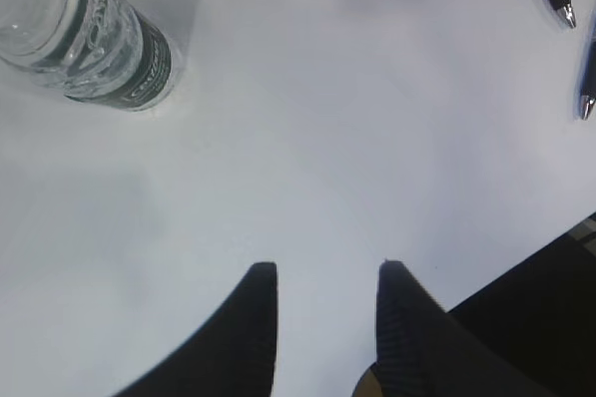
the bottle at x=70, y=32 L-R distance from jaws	Left 109 millimeters.
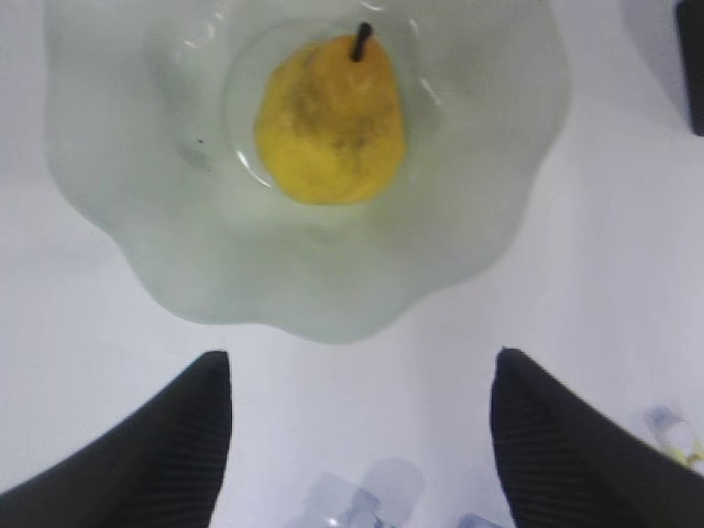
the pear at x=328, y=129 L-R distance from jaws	Left 13 millimeters.
